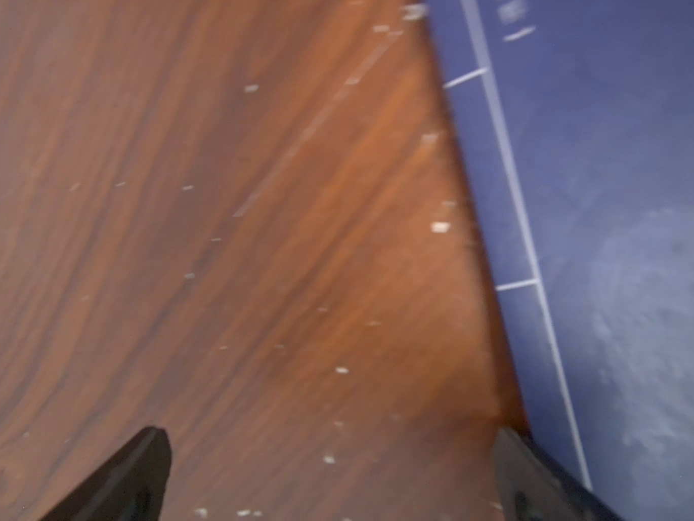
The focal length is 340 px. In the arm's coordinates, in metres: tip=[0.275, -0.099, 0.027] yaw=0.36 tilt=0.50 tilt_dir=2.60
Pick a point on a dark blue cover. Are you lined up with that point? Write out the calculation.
Dark blue cover: at (627, 34)
Going straight down, the gripper lands at: (346, 398)
Offset right in the image ≈ 0.066 m
Offset up in the image ≈ 0.094 m
Image right, in the arm's axes = (cos(yaw), sin(yaw)) = (cos(0.36), sin(0.36)) = (0.936, 0.352)
Image up, in the arm's axes = (-sin(yaw), cos(yaw)) = (-0.352, 0.936)
Move = offset right × image right + offset up × image up = 0.066 × (0.936, 0.352) + 0.094 × (-0.352, 0.936) = (0.029, 0.111) m
Target = tip + move = (0.275, -0.099) + (0.029, 0.111) = (0.304, 0.012) m
Length of the move = √(0.029² + 0.111²) = 0.115 m
Lined up (within 0.02 m)? 0.115 ≥ 0.02, so no
